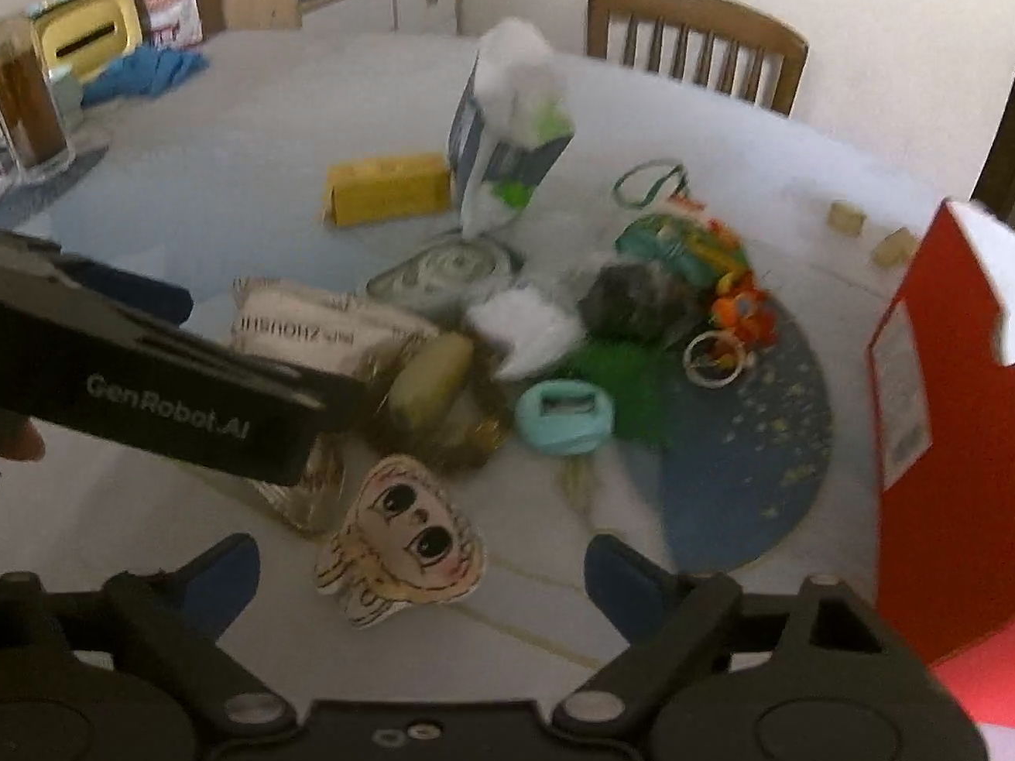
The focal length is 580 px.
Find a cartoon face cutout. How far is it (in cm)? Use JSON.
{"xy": [406, 548], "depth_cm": 18.3}
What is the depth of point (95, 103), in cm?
58.8
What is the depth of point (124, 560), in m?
0.215
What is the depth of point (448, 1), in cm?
108.7
